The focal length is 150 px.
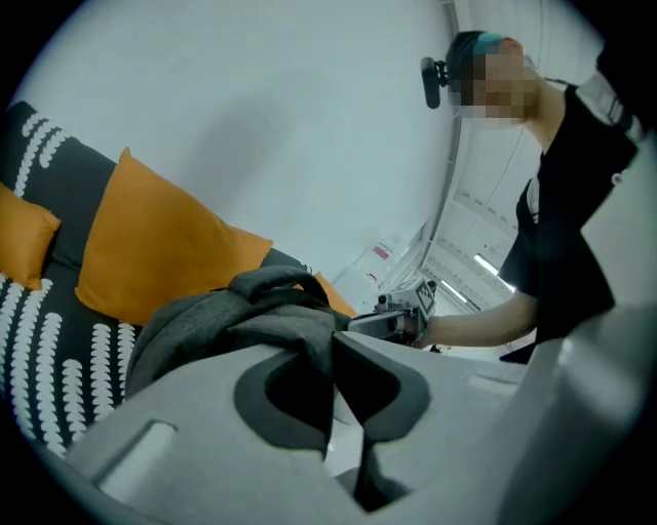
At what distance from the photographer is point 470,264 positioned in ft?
9.706

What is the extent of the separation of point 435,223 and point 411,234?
53.18 inches

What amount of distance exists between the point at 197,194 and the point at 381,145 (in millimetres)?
920

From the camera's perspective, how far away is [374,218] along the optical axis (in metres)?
1.199

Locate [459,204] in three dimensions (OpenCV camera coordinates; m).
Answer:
(2.006, -0.855, 1.874)

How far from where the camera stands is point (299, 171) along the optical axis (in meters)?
0.583

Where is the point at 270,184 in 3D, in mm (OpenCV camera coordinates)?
(-222, -297, 547)

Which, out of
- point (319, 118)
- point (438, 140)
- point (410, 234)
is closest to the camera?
point (319, 118)

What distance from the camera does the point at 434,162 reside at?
1273 millimetres

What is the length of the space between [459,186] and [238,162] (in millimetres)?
2790

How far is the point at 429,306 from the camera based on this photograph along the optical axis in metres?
0.246

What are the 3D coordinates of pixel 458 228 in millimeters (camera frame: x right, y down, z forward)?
(2650, -657, 2574)

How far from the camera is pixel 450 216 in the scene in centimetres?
253.8

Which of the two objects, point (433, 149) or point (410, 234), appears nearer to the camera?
point (433, 149)

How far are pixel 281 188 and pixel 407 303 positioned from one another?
0.598m

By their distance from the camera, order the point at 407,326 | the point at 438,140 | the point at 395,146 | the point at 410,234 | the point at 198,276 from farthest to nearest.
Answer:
the point at 410,234, the point at 438,140, the point at 395,146, the point at 198,276, the point at 407,326

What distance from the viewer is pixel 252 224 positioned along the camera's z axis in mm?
603

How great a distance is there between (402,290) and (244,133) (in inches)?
24.19

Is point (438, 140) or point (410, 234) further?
point (410, 234)

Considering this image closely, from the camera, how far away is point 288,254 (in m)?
0.848

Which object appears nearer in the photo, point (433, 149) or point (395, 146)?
point (395, 146)

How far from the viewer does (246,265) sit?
437mm

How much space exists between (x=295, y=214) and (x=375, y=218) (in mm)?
739
